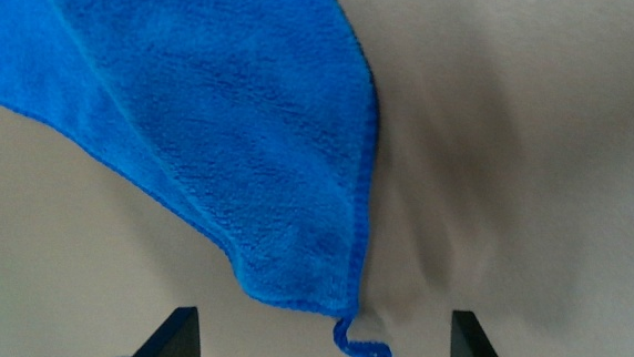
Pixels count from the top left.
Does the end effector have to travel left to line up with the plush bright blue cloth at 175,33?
yes
